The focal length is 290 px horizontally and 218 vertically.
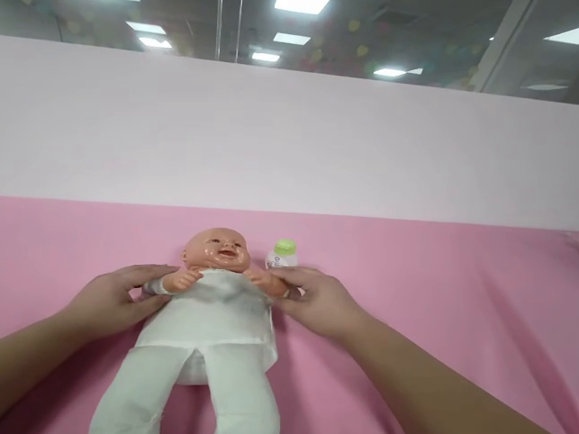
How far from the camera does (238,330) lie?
12.54 inches

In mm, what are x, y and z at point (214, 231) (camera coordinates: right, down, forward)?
(-129, 35, 472)

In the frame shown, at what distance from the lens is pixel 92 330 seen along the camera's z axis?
0.285 meters

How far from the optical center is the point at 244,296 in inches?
15.13

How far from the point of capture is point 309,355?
36.2 cm

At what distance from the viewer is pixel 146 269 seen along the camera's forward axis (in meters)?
0.362

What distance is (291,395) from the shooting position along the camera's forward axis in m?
0.298

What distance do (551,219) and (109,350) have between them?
157.9cm

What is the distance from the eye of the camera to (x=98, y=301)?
298 millimetres

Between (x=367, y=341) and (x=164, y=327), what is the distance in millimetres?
229

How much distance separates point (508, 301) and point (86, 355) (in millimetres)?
725

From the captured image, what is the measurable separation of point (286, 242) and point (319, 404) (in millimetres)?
311

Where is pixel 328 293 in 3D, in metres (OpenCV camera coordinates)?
(0.044, 0.120, 0.334)

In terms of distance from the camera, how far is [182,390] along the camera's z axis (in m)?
0.278

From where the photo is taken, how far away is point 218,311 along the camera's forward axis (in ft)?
1.110

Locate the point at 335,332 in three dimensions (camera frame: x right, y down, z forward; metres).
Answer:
(0.050, 0.173, 0.316)

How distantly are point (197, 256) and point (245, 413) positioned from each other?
27.6 cm

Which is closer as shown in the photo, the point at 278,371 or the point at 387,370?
the point at 387,370

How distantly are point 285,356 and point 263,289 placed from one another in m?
0.124
